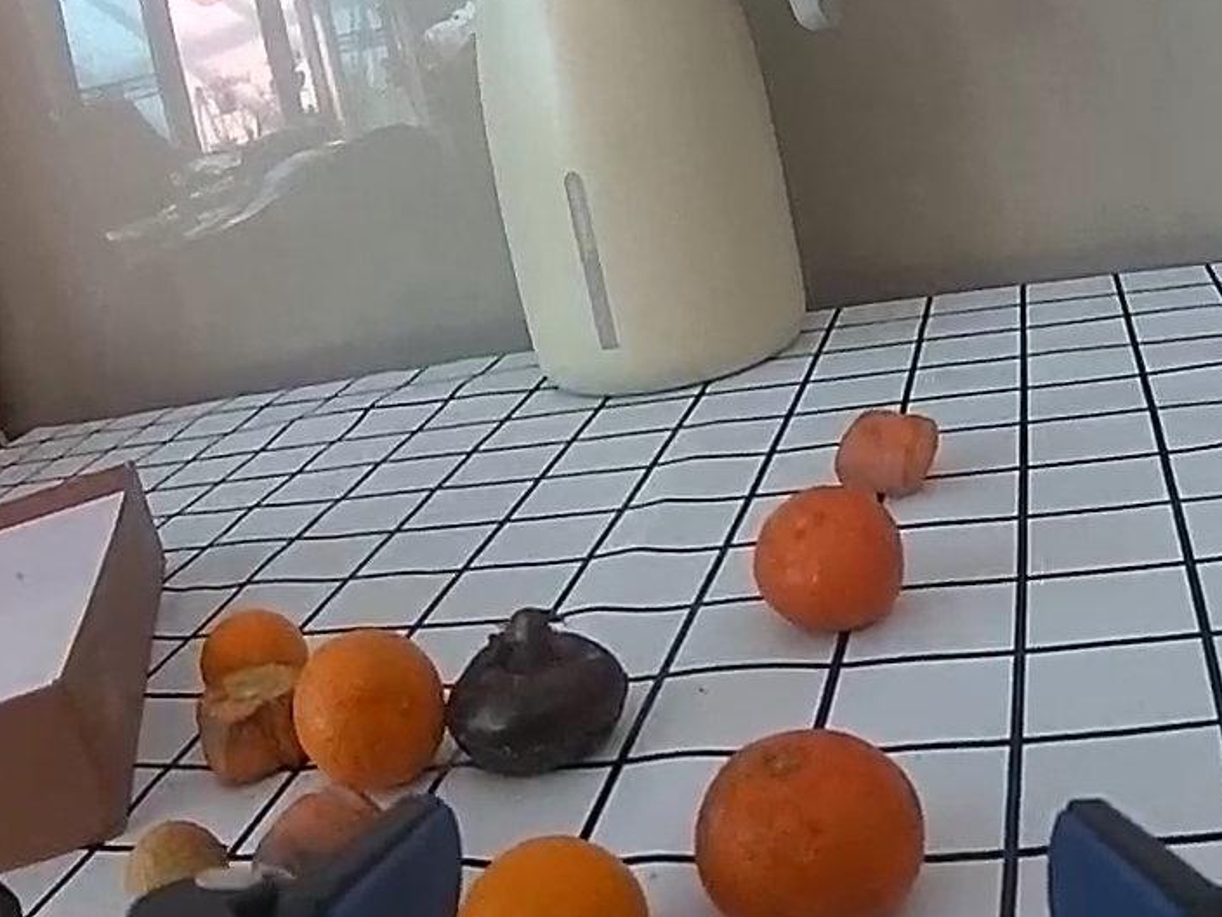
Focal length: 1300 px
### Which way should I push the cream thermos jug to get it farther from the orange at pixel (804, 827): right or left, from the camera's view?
left

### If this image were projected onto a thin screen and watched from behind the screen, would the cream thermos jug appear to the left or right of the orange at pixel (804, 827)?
right

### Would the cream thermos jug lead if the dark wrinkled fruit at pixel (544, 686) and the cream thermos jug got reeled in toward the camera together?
no

